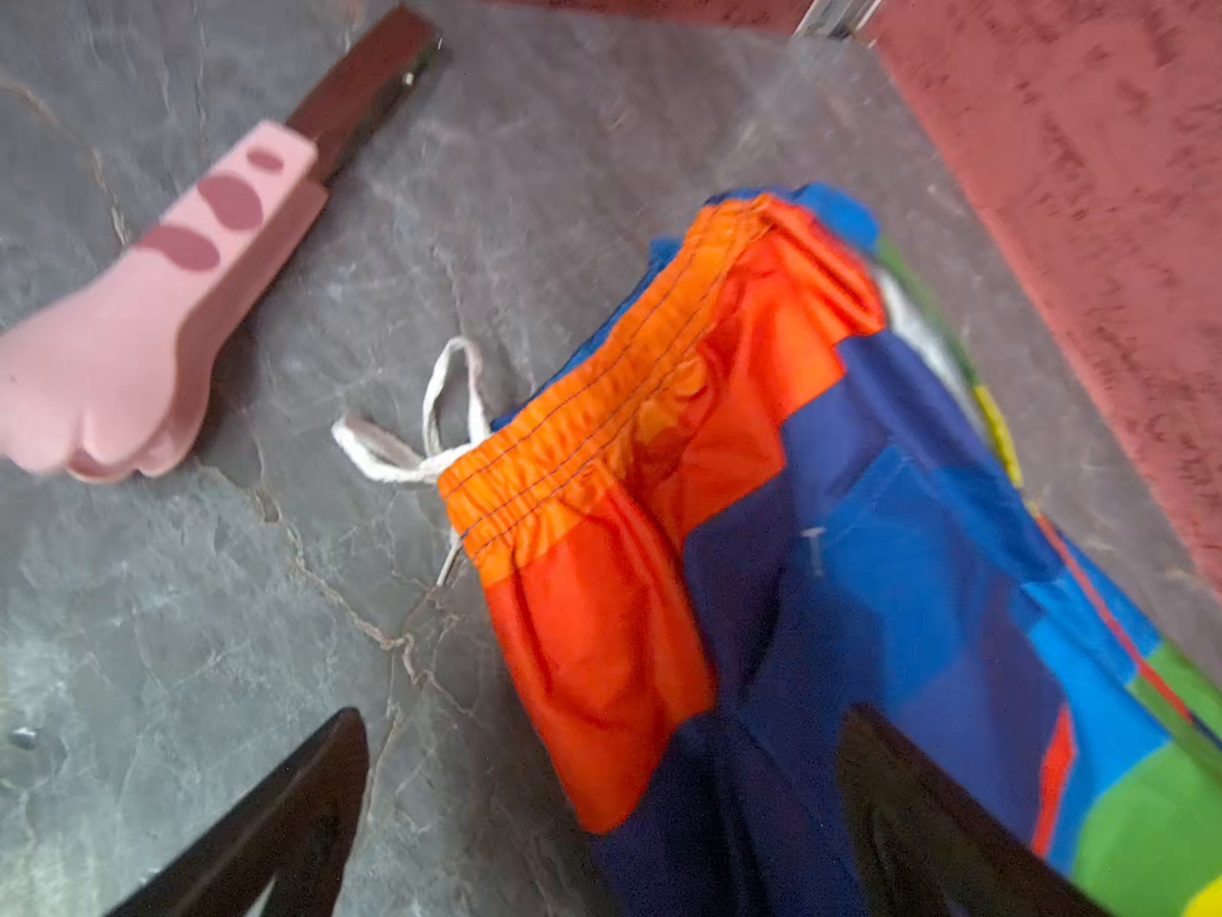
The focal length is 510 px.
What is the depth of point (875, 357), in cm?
18.9
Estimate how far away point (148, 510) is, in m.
0.15
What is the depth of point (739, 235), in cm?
19.1
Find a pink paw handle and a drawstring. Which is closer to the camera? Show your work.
Pink paw handle: pixel (81, 396), depth ≈ 12.8 cm
Drawstring: pixel (386, 460), depth ≈ 17.7 cm
Depths: 12.8 < 17.7
Closer: pink paw handle
